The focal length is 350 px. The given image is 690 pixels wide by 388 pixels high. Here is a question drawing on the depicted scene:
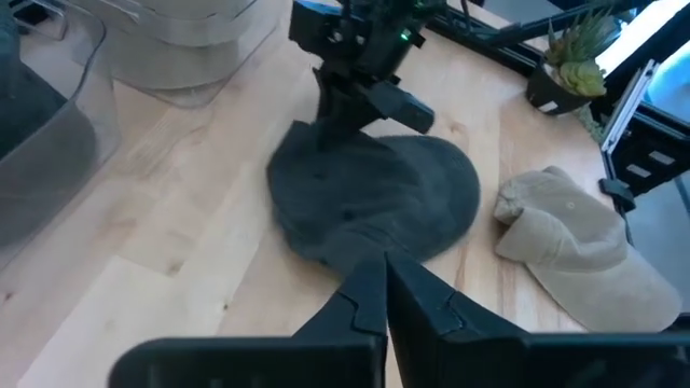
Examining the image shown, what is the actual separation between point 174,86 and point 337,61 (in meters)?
0.173

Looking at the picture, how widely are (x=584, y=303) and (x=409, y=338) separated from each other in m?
0.380

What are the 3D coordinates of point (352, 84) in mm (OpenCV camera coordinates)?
(4, -103, 316)

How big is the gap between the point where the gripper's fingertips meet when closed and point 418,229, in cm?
22.4

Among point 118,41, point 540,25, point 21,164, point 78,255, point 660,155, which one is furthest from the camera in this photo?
point 660,155

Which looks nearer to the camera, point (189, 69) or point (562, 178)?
point (189, 69)

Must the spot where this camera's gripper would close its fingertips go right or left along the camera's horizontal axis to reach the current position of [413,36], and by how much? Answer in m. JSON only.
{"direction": "right", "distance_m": 0.047}

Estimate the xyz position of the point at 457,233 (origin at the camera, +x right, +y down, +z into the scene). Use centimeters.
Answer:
(11.2, 3.6, 35.7)

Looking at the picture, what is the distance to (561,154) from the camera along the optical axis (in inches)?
20.23

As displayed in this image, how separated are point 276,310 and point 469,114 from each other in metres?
0.382

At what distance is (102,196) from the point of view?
283 mm

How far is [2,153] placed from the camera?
0.223 meters

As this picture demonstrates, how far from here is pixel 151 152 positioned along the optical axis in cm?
31.6

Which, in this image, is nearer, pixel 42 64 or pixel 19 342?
pixel 19 342

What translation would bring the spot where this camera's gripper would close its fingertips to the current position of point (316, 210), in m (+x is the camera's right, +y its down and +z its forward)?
(-0.039, -0.007, 0.210)

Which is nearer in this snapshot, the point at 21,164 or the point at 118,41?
the point at 21,164

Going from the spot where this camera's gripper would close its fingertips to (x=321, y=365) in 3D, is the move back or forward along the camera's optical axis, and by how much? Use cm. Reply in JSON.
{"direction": "back", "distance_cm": 7.4}

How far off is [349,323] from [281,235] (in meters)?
0.258

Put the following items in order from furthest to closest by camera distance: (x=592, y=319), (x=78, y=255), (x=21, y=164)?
(x=592, y=319) → (x=78, y=255) → (x=21, y=164)

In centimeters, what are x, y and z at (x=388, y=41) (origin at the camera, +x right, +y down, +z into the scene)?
(3.4, -13.2, 29.3)

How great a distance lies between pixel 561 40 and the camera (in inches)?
20.73

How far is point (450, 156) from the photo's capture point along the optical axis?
1.300ft

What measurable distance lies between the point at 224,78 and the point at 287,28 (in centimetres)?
14.1

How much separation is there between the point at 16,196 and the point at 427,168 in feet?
1.109

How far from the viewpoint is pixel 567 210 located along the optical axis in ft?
1.301

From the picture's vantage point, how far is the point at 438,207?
0.348 metres

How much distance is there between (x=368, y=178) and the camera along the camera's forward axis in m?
0.345
